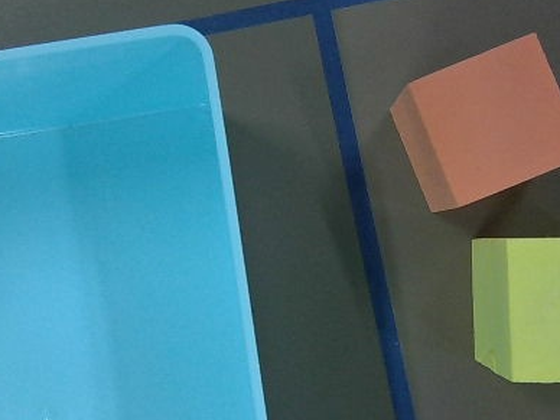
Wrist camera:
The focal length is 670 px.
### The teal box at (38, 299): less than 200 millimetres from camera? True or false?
False.

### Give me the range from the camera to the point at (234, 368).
354 millimetres.

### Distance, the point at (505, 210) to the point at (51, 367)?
255 millimetres.

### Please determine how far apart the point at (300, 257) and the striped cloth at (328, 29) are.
I can't spot any striped cloth.

